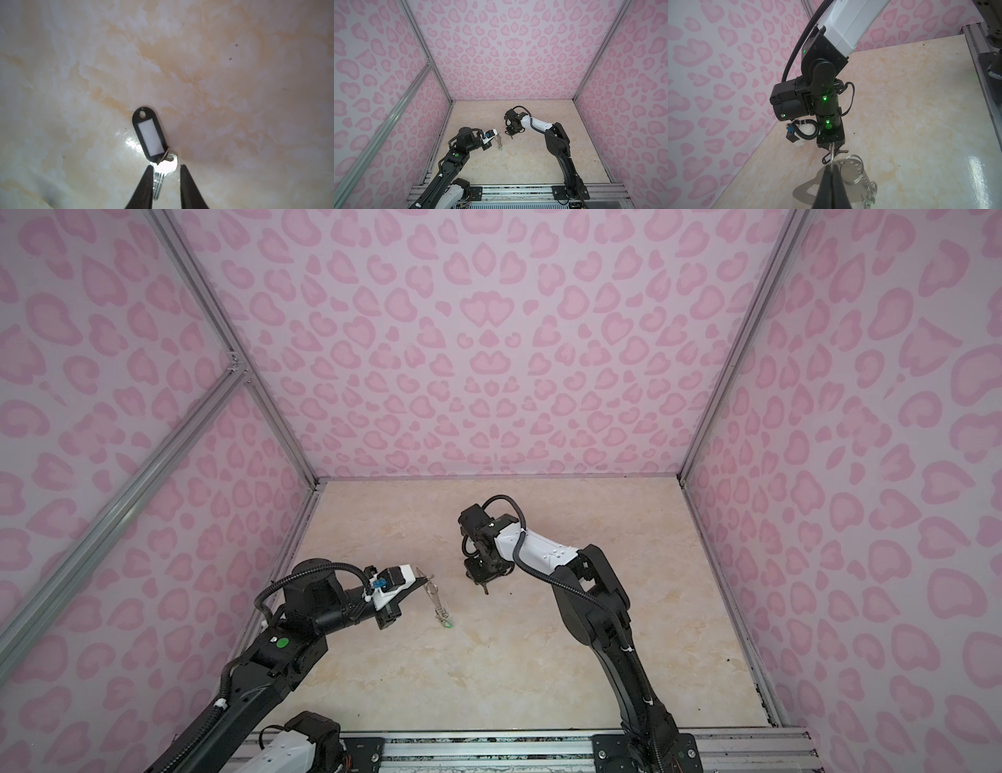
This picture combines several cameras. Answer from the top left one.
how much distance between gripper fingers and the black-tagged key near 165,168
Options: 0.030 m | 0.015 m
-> 0.015 m
